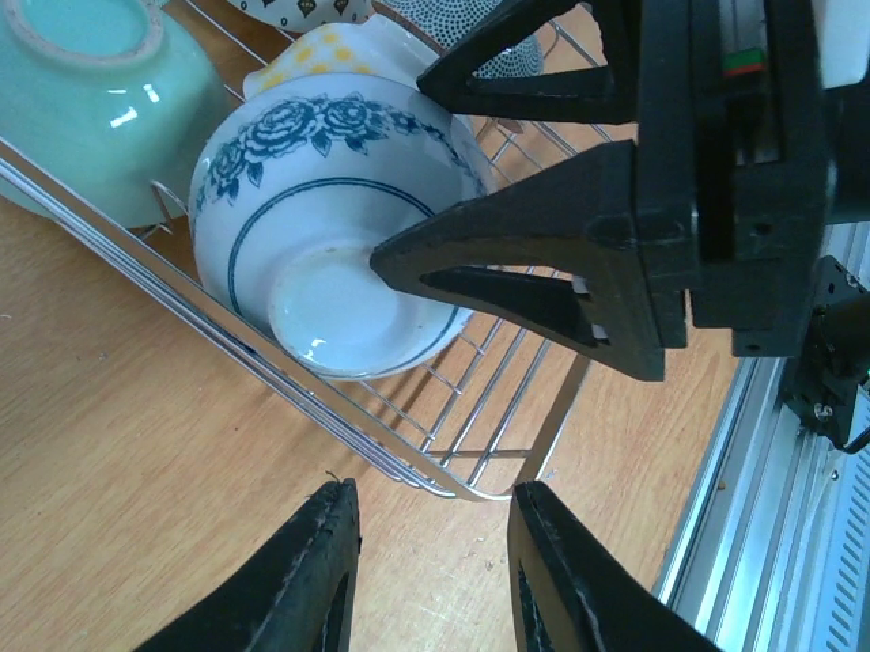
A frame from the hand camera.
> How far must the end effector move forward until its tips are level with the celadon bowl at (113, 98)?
0.16 meters.
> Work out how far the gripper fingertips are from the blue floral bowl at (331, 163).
0.11 meters.
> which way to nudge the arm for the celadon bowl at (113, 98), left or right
Left.
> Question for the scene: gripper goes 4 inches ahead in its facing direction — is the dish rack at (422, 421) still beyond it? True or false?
True.
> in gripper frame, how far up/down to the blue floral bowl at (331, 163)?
0.05 meters up.
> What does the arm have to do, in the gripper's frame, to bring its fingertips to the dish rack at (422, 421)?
0.01 meters left / 0.11 meters down / 0.18 meters forward.
